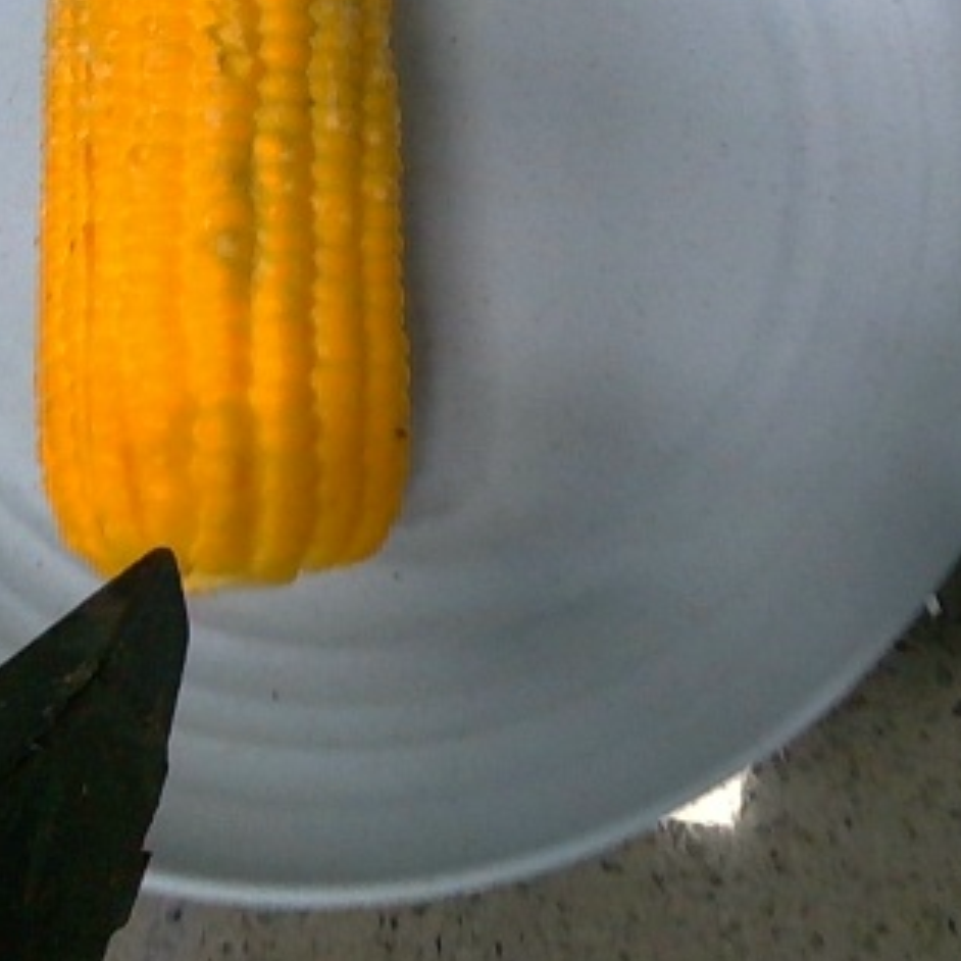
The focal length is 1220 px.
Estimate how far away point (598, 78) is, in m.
0.205
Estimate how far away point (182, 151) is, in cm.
15.6
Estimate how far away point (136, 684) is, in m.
0.089
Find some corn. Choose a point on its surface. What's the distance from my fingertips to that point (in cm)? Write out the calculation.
Where the fingertips would meet: pixel (657, 583), depth ≈ 10.0 cm
Corn: pixel (224, 356), depth ≈ 15.3 cm
Forward = object depth - fingertip depth = 15.3 - 10.0 = 5.3 cm
Right of the fingertips ≈ -5.0 cm
Down from the fingertips ≈ -1.7 cm
Total distance = √(forward² + right² + down²) = √(5.3² + (-5.0)² + (-1.7)²) = 7.5 cm
